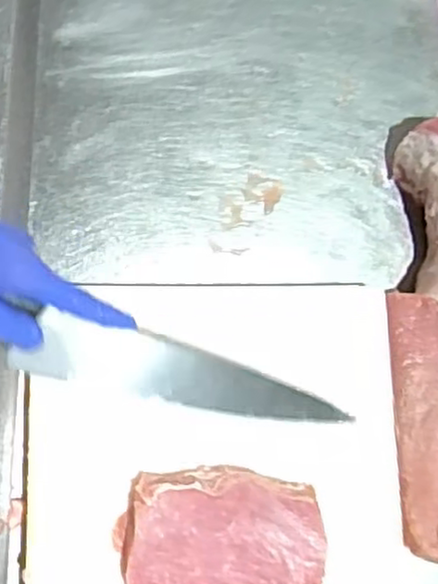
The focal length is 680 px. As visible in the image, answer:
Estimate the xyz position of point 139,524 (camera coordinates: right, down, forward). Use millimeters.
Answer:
(-65, 178, 543)

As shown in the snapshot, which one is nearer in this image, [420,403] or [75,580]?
[75,580]

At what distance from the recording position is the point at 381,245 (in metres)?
0.655

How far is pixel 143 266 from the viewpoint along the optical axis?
2.030 ft

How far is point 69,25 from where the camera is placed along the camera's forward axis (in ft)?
2.023

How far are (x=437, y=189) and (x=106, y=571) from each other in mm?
418

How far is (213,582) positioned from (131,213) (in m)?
0.310

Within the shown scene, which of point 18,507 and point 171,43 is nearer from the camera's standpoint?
point 18,507

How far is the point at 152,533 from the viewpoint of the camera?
543 mm

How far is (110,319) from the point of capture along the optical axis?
0.447m

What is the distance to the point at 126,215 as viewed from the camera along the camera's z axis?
0.614 m

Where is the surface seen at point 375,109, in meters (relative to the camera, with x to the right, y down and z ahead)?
(0.142, -0.174, 0.663)

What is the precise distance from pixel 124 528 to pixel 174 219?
0.872 feet

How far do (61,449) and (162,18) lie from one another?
40.5 centimetres

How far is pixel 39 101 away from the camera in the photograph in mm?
608

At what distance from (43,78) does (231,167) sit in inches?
7.63

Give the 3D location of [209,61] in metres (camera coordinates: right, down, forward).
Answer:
(-0.011, -0.221, 0.642)

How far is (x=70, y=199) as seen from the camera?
23.79 inches

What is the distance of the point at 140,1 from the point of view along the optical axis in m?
0.631

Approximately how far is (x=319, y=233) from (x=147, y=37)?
24.5cm

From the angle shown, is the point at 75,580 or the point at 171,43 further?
the point at 171,43
